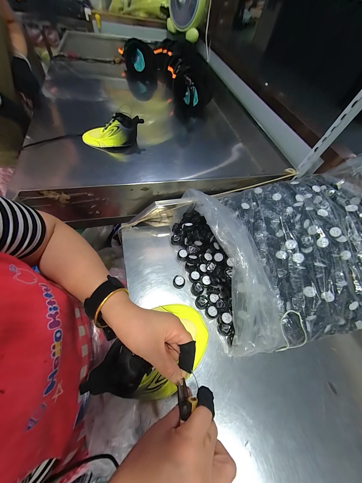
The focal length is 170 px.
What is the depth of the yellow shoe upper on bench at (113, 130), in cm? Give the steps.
Edges: (82, 135), (137, 133)
Actual size ≈ 19.1 cm
Apparent size = √((137 - 82)² + (135 - 133)²) = 55 px
Depth = focal length × actual size / apparent size = 170 × 19.1 / 55 = 59.0 cm
